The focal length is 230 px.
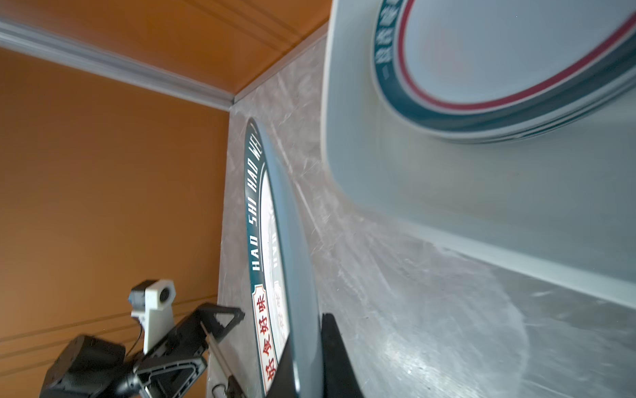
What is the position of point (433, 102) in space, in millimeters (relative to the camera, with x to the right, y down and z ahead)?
(98, -77, 197)

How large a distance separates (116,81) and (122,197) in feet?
0.95

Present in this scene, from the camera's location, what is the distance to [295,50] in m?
0.47

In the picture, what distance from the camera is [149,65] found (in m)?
0.60

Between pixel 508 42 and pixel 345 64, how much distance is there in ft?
0.44

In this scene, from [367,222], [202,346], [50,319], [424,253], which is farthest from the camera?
[50,319]

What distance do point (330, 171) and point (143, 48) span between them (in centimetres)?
61.3

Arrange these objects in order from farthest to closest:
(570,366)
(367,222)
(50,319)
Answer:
(50,319), (367,222), (570,366)

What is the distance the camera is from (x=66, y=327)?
0.56m

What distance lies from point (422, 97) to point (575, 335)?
0.20 meters

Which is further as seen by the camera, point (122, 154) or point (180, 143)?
point (180, 143)

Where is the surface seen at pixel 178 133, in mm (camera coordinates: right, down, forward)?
(-424, -184, 684)

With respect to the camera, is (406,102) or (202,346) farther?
(202,346)

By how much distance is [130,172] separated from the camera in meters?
0.62

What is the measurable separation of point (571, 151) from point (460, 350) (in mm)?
176

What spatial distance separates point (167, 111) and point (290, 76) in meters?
0.44

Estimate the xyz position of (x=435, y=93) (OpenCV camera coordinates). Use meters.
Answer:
(0.102, -0.086, 0.200)

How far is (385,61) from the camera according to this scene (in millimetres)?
227

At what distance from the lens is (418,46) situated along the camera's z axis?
0.22 m

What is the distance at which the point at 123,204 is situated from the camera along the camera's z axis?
0.62 m

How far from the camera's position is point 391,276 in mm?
272

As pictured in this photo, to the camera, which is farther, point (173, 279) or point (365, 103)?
point (173, 279)

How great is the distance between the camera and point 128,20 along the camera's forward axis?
0.45m
